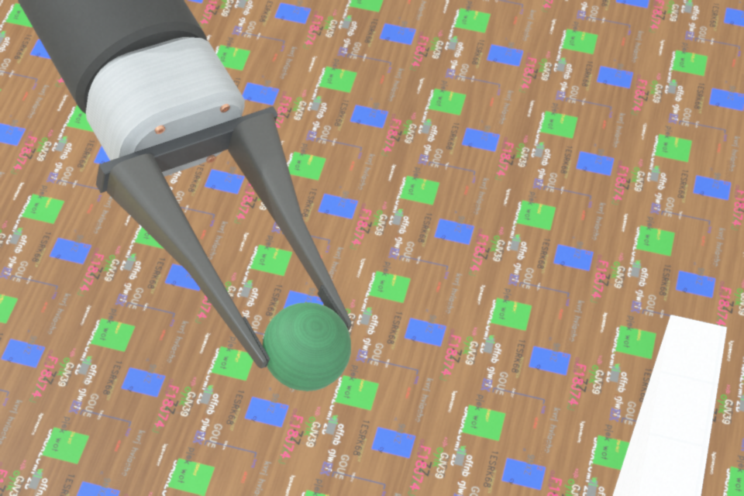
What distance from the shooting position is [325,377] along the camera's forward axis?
0.639 meters

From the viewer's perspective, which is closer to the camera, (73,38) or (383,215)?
(73,38)

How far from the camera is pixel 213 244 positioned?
1898 mm

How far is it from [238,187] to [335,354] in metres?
1.329

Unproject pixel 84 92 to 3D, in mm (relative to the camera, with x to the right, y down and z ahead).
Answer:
(-137, -74, 691)

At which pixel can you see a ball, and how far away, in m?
(307, 346), 0.632 m

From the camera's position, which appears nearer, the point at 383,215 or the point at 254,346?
the point at 254,346

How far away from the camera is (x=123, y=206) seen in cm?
67.3

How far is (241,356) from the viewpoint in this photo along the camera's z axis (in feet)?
5.919

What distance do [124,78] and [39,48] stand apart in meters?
1.479

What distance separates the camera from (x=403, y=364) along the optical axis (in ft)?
5.897

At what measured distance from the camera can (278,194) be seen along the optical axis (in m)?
0.681

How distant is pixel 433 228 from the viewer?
191.2 centimetres

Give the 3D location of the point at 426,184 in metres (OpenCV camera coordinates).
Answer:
(0.073, -0.085, 1.951)

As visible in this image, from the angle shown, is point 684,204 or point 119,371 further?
point 684,204

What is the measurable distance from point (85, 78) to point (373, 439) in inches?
43.64

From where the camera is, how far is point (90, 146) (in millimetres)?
1989

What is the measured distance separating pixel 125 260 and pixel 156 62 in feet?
4.037
